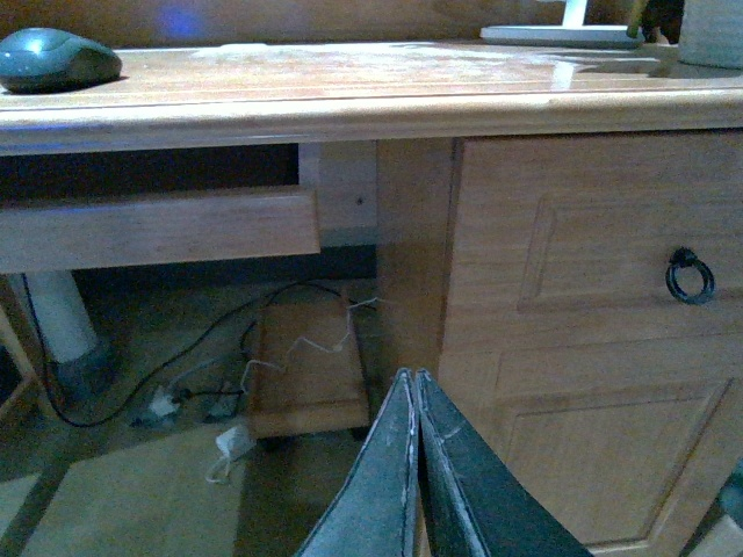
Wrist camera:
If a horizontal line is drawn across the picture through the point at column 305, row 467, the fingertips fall above it.
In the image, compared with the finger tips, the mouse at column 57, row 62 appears higher.
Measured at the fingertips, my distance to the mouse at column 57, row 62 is 37 cm.
